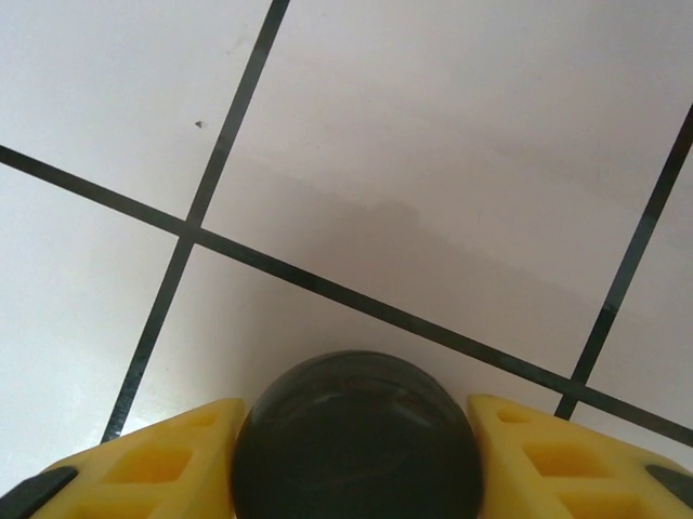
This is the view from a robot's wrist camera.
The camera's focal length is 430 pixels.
> Could you work out the distance between the surface at x=76, y=310 and the surface at x=288, y=383? Answer in a sentence.
I'd say 5.9 centimetres.
> How far from the camera would you say the surface at x=390, y=421 is? Tell me briefly.
Maybe 7.7 centimetres.
> How far back from the lens is the surface at x=76, y=310? Tell me briefly.
Looks like 10.4 centimetres.
> What's the depth of the surface at x=459, y=47 in this frame? Tell me briefly.
Roughly 9.9 centimetres.
> how much deeper in the frame is the surface at x=224, y=67 than the surface at x=520, y=502
Answer in a sentence.
My estimate is 4.0 centimetres.
> Could you work out the distance between the surface at x=224, y=67 and the surface at x=520, y=502? Tell me briefly.
About 10.5 centimetres, straight-line.
